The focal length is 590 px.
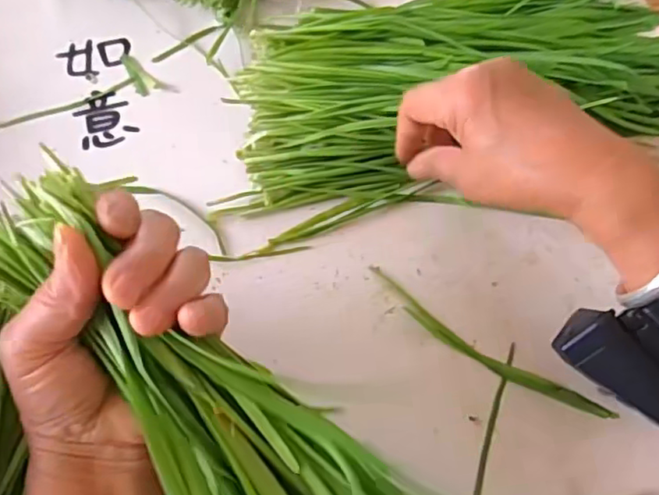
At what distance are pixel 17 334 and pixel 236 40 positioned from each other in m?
0.28

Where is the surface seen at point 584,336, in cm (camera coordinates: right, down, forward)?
(12.8, 4.5, 28.4)

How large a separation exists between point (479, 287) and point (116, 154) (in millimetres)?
260

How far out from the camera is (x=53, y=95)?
0.44m

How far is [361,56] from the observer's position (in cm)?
39.5

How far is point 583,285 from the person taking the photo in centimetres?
35.4

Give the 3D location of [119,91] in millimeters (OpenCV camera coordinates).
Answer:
(-151, -112, 439)

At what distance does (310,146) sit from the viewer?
1.266 ft

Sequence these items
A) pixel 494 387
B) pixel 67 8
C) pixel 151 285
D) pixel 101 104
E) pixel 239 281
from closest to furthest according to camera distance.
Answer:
pixel 151 285 → pixel 494 387 → pixel 239 281 → pixel 101 104 → pixel 67 8

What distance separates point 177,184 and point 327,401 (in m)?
0.18

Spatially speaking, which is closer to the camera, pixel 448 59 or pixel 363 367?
pixel 363 367

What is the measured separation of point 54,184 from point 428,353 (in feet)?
0.70

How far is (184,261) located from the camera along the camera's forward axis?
0.26m

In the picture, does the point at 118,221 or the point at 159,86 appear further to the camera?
the point at 159,86

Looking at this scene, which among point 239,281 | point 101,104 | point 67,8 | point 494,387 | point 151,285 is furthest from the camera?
point 67,8

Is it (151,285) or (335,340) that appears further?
(335,340)

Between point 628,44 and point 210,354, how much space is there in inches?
14.43

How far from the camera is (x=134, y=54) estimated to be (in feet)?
1.49

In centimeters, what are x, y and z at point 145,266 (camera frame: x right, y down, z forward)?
(-7.3, 0.8, 24.0)

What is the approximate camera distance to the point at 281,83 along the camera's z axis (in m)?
0.39

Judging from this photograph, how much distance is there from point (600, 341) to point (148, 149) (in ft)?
1.02

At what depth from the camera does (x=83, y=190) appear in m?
0.25

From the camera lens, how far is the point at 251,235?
1.242ft
